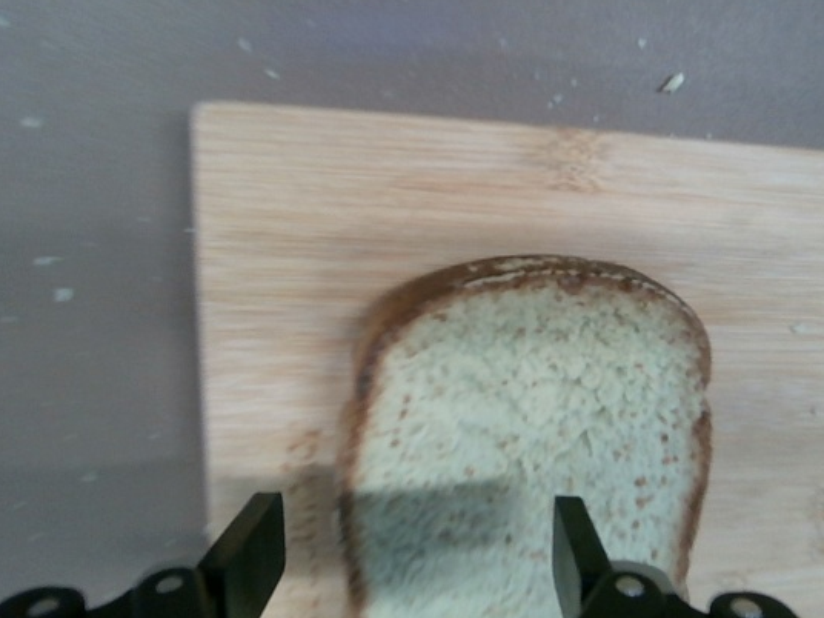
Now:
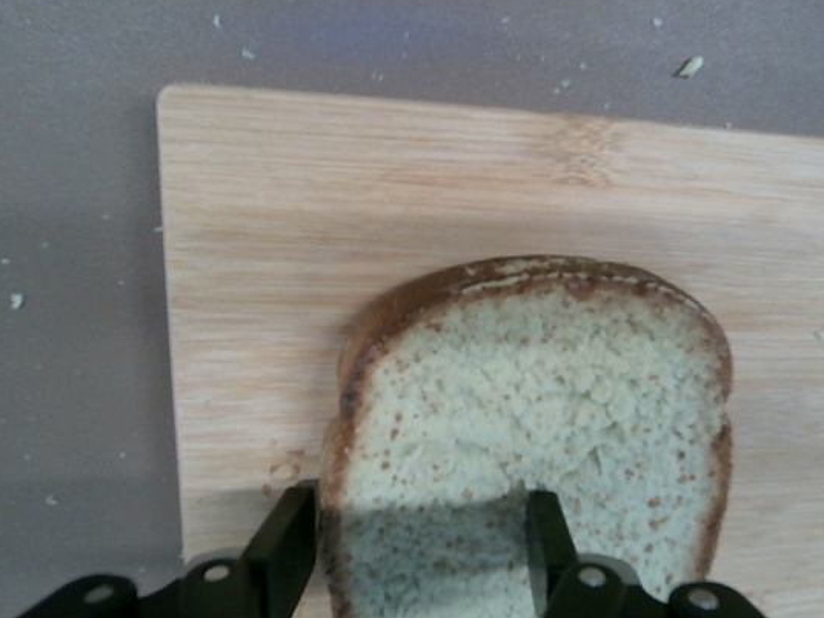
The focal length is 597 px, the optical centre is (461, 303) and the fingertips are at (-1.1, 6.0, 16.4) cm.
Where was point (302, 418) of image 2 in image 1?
[319, 402]
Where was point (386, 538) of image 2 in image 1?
[394, 510]
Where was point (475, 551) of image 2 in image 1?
[476, 523]
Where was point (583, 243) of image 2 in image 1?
[574, 243]
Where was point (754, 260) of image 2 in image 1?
[732, 259]
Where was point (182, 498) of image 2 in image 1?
[208, 475]
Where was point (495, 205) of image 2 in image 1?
[494, 209]
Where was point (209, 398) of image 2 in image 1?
[235, 383]
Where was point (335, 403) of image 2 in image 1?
[350, 388]
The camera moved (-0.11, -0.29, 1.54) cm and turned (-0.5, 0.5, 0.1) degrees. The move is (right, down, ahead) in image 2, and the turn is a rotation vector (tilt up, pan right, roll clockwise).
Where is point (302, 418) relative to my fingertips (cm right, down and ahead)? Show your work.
Same point in image 1: (319, 402)
Lens distortion: small
With the camera's turn undone = (319, 402) rotated by (0.5, -0.5, -0.1) degrees = (314, 397)
Parallax in y = 397 - 418 = -21 px
Pixels from centre = 397 - 303 = 94 px
Depth = (focal length × move down - pixels from centre × move ahead) / parallax = (597 × (-0.29) - 94 × 1.54) / (-21) = (-173.13 - 144.76) / (-21) = -317.89 / (-21) = 15.1 cm
Right of the camera = (x - centre x) × depth / focal length = (302 - 461) × 15.1 / 597 = -4.0 cm
Down from the camera = (y - centre y) × depth / focal length = (418 - 303) × 15.1 / 597 = 2.9 cm
From the fingertips = (right, down, depth) - fingertips = (-4.0, 2.9, 15.1) - (-1.1, 6.0, 16.4) = (-2.9, -3.1, -1.3) cm
If I closed now, would that point be between the fingertips? no
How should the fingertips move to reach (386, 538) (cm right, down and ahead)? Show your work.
Same point in image 1: (394, 510)
Lens distortion: small
With the camera's turn undone = (394, 510) rotated by (0.5, -0.5, -0.1) degrees = (389, 505)
Parallax in y = 505 - 538 = -33 px
Pixels from centre = 505 - 303 = 202 px
Depth = (focal length × move down - pixels from centre × move ahead) / parallax = (597 × (-0.29) - 202 × 1.54) / (-33) = (-173.13 - 311.08) / (-33) = -484.21 / (-33) = 14.7 cm
Right of the camera = (x - centre x) × depth / focal length = (386 - 461) × 14.7 / 597 = -1.8 cm
Down from the camera = (y - centre y) × depth / focal length = (538 - 303) × 14.7 / 597 = 5.8 cm
From the fingertips = (right, down, depth) - fingertips = (-1.8, 5.8, 14.7) - (-1.1, 6.0, 16.4) = (-0.7, -0.2, -1.7) cm
If I closed now, would that point be between the fingertips? yes
